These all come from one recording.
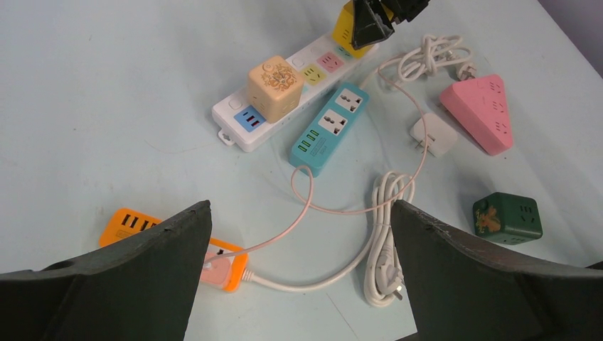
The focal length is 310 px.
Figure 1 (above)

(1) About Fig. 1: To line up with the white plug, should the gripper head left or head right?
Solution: Right
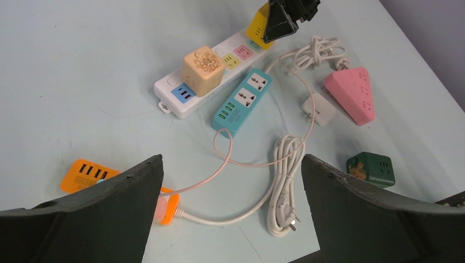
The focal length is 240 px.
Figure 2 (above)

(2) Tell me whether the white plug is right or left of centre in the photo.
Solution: Right
